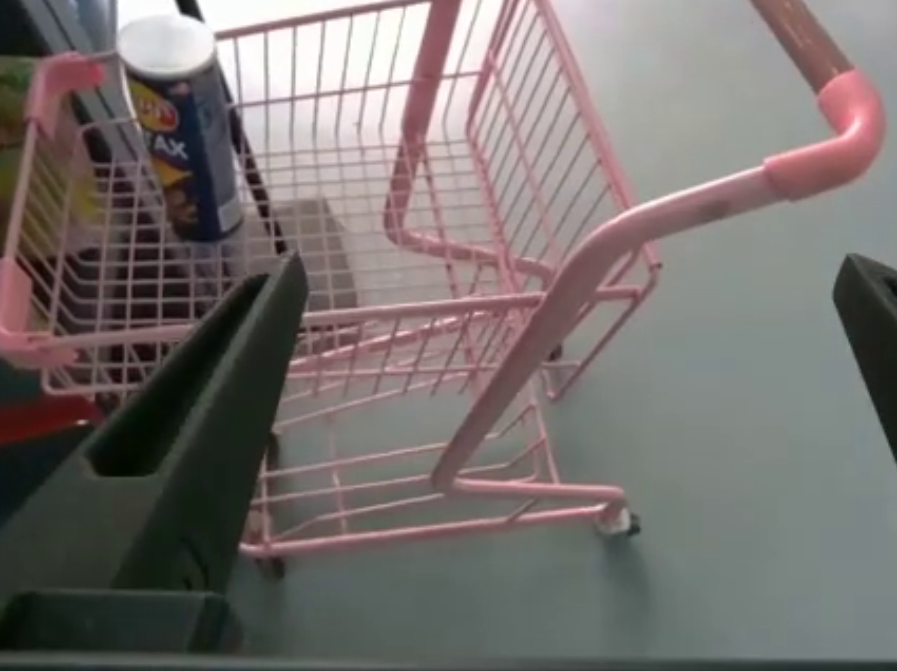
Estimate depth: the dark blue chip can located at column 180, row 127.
0.542 metres
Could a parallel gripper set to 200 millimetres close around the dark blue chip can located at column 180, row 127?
Yes
